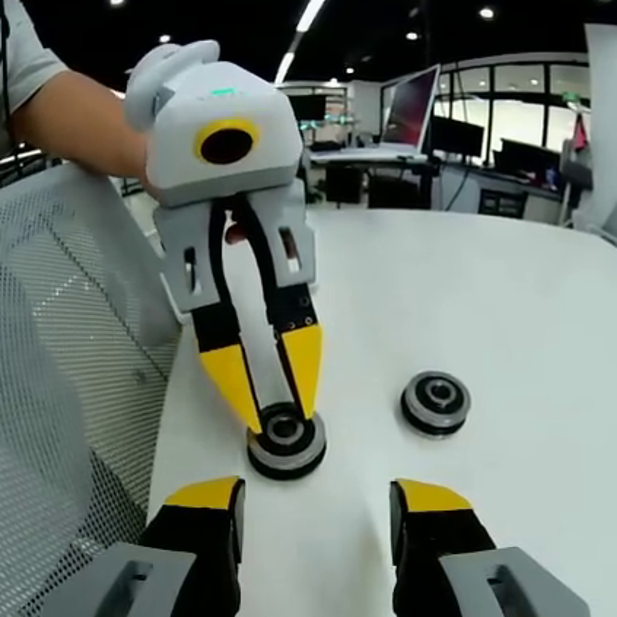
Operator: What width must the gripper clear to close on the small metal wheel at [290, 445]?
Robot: About 4.0 centimetres
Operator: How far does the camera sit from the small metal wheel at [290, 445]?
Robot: About 14.6 centimetres
